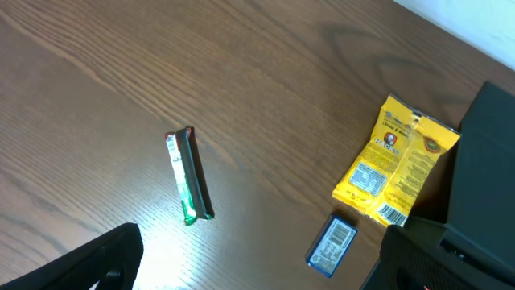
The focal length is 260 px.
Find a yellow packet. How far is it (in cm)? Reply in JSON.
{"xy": [380, 185], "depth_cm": 35.9}
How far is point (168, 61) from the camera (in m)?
0.401
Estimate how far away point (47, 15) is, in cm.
40.8
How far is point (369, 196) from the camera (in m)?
0.361
